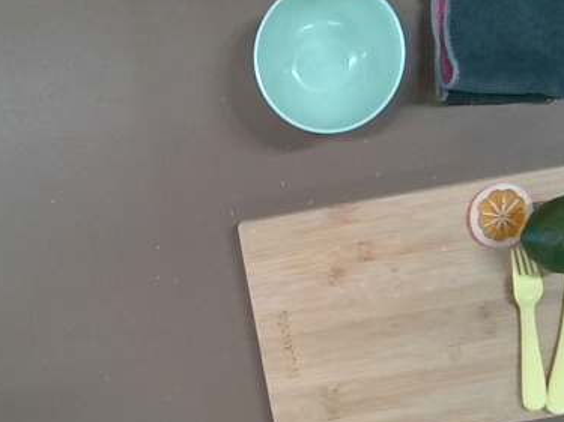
> The spot at pixel <427, 78> is how far from the camera (millimeters)? Number only.
536
> How far would I have to move to get from the spot at pixel <427, 78> to the spot at pixel <480, 370> in a straight line (millimeters)? Number only.
275
> What's the depth to the spot at pixel <480, 370> (millimeters)? Number only.
556
> The spot at pixel <376, 419> is how far from the spot at pixel <193, 201> (millimeters)? Number only.
273
> What's the camera's distance to the spot at pixel <376, 419> (millimeters)? Number only.
557
> What's the range from the camera to the spot at pixel <424, 346> (millimeters)? Number only.
550
> Is the spot at pixel <548, 395> less than 400mm out from the lens? Write 1 for yes and 0 for no.
0
> Estimate the camera's range to the spot at pixel <193, 201>. I need it in millimeters. Number only.
538
